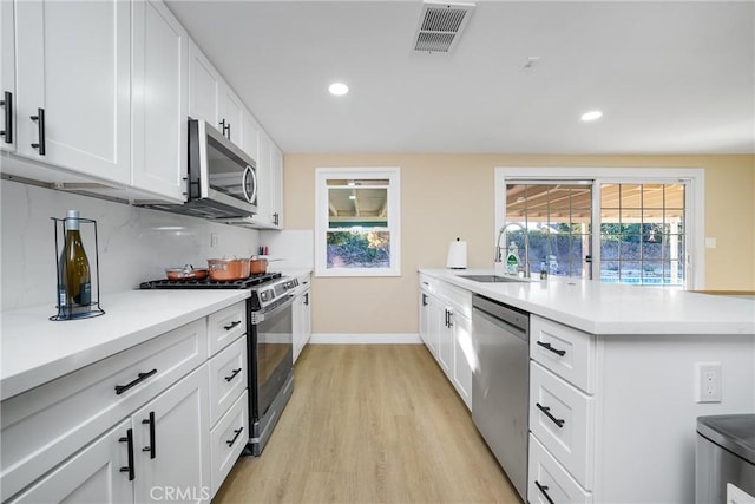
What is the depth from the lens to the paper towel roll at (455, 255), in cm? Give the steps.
Edges: (457, 237), (457, 269)
Actual span across the line of sight ≈ 36.6 cm
Apparent span = 269 − 237 = 32 px
Focal length ≈ 300 px
Distance from the camera = focal length × actual span ÷ apparent span = 300 × 36.6 ÷ 32 = 343.1 cm
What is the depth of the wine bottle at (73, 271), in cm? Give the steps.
Edges: (75, 210), (75, 317)
Actual span across the line of sight ≈ 34.4 cm
Apparent span = 317 − 210 = 107 px
Distance from the camera = focal length × actual span ÷ apparent span = 300 × 34.4 ÷ 107 = 96.4 cm
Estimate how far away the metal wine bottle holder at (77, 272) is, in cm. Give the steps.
Edges: (77, 211), (77, 319)
Actual span across the line of sight ≈ 34.3 cm
Apparent span = 319 − 211 = 108 px
Distance from the camera = focal length × actual span ÷ apparent span = 300 × 34.3 ÷ 108 = 95.3 cm
